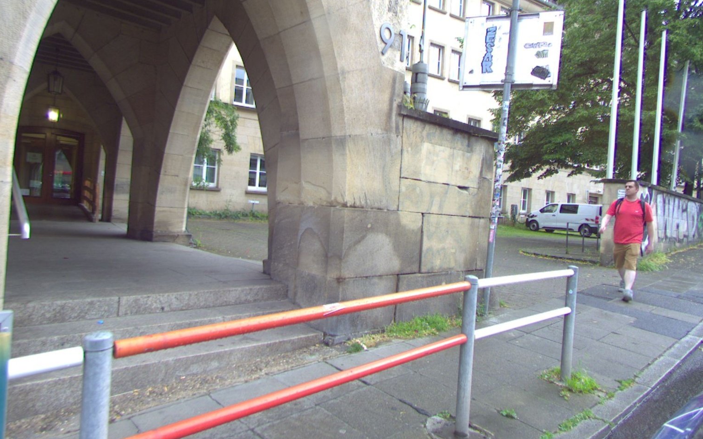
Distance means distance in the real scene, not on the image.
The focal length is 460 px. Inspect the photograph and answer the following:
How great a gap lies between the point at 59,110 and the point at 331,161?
13987 mm

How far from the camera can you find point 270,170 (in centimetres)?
520

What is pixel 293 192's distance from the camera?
466 centimetres

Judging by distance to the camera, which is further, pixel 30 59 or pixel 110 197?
pixel 110 197

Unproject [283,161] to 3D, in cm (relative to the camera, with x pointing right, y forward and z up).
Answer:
(-73, 479, 59)

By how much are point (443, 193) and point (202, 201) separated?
16.8 meters

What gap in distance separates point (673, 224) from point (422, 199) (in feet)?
36.0

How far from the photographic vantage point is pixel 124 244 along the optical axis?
6.51 metres

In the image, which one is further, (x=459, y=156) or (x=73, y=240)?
(x=73, y=240)

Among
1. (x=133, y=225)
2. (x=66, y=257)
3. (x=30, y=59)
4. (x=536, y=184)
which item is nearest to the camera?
(x=30, y=59)

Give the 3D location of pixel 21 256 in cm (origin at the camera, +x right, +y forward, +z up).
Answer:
(-358, 470, -39)

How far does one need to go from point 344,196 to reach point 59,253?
140 inches

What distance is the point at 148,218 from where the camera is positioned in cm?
766

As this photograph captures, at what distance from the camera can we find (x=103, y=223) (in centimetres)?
1023

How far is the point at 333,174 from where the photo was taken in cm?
414

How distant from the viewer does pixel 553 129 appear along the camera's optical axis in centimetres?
1842

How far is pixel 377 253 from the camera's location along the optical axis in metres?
4.44

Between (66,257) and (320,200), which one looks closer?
(320,200)

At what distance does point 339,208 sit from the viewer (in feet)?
13.5

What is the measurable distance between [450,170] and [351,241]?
165 centimetres

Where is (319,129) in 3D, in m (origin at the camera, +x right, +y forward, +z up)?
(-0.30, 4.18, 0.80)

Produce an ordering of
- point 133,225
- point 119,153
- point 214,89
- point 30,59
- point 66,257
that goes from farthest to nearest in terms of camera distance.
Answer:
point 119,153, point 133,225, point 214,89, point 66,257, point 30,59

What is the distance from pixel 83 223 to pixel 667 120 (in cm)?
1825
